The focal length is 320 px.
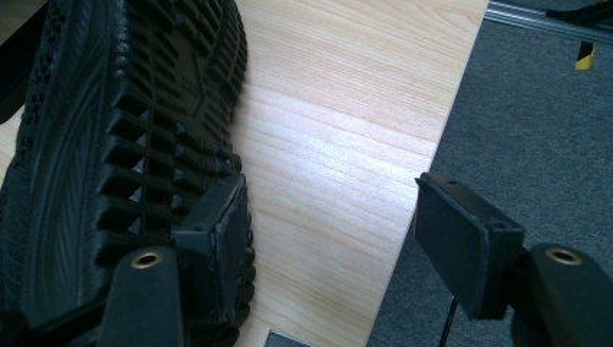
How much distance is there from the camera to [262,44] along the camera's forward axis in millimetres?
217

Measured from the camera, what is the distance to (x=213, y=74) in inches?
6.36

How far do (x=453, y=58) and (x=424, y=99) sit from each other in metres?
0.038

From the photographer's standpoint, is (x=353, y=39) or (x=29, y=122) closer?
(x=29, y=122)

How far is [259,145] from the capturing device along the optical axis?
185 millimetres

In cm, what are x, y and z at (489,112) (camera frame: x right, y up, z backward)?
(52.1, 17.4, -88.7)

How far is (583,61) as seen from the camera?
926mm

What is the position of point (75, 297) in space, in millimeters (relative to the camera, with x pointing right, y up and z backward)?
(-58, -31, -78)

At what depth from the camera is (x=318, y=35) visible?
0.708 ft

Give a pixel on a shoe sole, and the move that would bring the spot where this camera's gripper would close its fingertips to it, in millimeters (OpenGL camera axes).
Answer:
(123, 143), offset (-62, 15, 21)

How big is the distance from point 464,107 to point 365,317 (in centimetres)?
90.4

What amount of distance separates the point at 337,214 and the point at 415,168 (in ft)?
0.165

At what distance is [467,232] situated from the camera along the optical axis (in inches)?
2.88

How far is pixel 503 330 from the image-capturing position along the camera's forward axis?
686 mm

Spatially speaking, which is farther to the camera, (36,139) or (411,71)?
(411,71)

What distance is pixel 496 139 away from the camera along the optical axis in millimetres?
851

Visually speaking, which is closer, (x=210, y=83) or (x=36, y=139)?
(x=36, y=139)

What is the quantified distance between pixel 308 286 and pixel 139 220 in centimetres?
8.9
